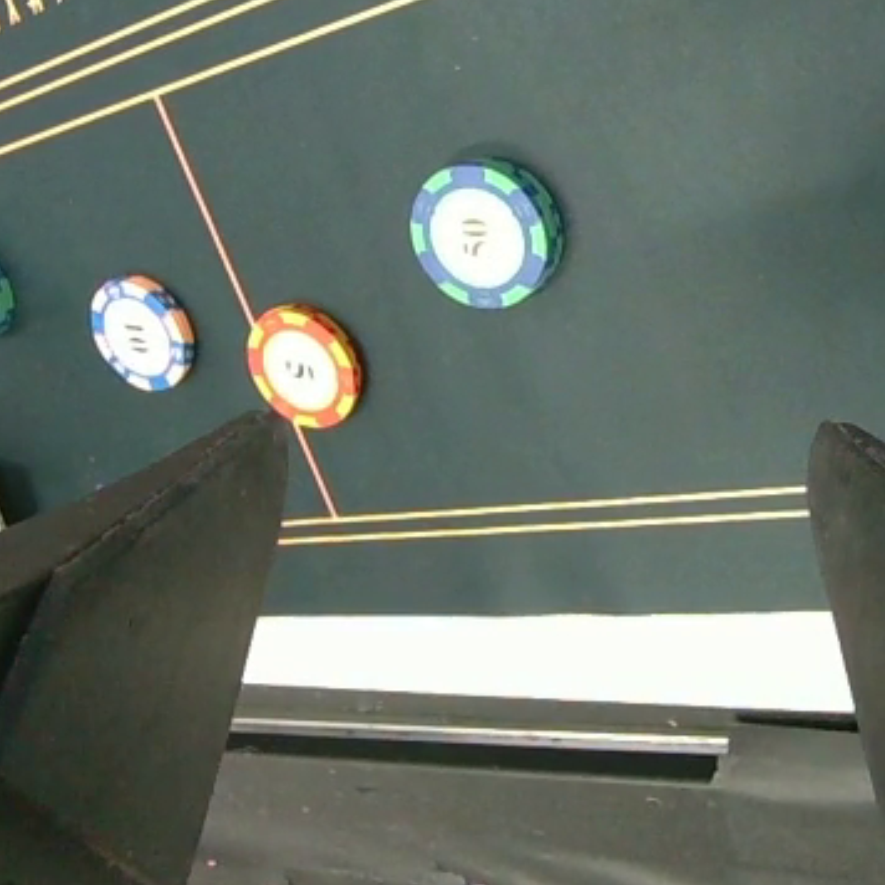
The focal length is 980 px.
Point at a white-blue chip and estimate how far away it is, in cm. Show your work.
Location: (142, 331)
Edge pixels: (110, 282), (177, 384)
Size in pixels = √((177 − 110)² + (384 − 282)²) = 122 px
Actual size ≈ 4.0 cm
Distance = focal length × actual size / size in pixels = 980 × 4.0 / 122 = 32.1 cm
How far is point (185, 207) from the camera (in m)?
0.306
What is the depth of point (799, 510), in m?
0.265
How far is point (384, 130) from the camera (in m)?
0.268
